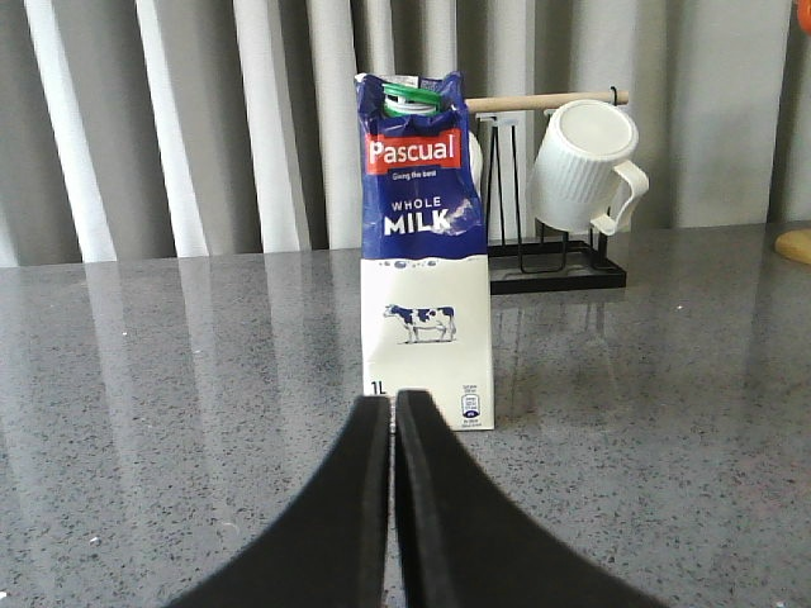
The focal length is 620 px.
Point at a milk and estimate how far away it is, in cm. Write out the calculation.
Position in the image: (423, 252)
Opposite edges: (361, 253), (486, 251)
Size in pixels = √((486 − 361)² + (253 − 251)²) = 125 px
True size ≈ 6.5 cm
Distance = focal length × true size ÷ size in pixels = 620 × 6.5 ÷ 125 = 32.2 cm
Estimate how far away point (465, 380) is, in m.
0.350
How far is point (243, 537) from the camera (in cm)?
28.8
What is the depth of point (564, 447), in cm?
34.1
